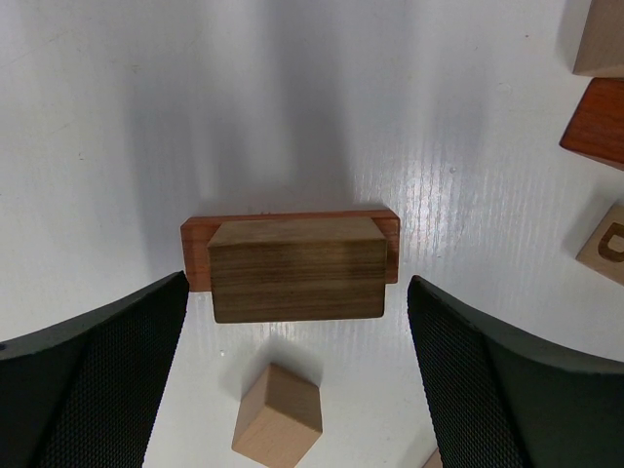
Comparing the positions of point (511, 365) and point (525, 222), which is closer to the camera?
point (511, 365)

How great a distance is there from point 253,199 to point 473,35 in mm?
108

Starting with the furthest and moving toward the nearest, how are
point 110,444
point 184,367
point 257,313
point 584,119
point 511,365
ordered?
point 184,367, point 584,119, point 257,313, point 110,444, point 511,365

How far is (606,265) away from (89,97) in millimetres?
224

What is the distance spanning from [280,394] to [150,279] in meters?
0.079

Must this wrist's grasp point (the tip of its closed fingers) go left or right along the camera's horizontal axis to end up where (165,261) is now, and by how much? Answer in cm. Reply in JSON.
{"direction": "left", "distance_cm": 5.9}

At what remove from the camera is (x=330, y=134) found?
15.6cm

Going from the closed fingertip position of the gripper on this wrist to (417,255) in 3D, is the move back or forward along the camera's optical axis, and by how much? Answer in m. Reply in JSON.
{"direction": "forward", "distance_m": 0.025}

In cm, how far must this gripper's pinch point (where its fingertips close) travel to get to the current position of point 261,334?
4.9

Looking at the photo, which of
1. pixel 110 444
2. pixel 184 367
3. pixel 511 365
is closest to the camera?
pixel 511 365

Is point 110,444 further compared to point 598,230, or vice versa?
point 598,230

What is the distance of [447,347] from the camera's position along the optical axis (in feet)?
0.342

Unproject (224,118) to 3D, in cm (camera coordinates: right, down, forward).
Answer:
(-3.4, -4.7, 15.2)

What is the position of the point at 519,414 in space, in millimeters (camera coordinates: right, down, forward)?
(38, 32, 68)

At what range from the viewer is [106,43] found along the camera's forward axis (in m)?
0.142

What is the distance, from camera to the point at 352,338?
0.186 m

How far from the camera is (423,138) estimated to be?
0.158 metres

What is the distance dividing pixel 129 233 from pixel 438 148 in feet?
0.451

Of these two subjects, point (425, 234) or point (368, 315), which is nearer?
point (368, 315)

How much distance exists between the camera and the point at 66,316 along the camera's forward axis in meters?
0.177

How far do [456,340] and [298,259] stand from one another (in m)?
0.053

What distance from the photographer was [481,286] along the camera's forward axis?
18.0 centimetres

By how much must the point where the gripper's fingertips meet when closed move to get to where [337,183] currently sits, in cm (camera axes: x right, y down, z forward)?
(1.7, -4.0, 1.3)

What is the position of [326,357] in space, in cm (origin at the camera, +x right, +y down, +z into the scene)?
(0.8, 6.0, 18.9)

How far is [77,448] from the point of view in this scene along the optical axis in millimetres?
82

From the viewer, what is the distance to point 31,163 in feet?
0.508

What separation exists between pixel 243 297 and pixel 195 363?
7.9 centimetres
